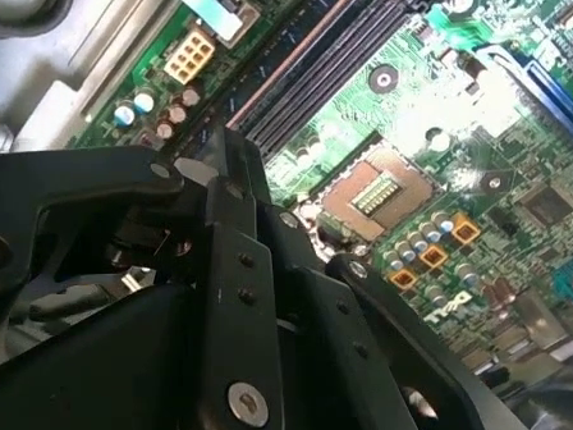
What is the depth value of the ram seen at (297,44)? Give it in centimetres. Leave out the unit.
16.3
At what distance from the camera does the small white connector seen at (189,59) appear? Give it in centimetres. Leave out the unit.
18.7
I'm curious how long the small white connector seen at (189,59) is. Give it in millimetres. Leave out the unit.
20
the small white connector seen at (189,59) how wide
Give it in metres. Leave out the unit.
0.012
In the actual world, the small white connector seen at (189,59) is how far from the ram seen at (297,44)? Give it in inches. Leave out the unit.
1.7
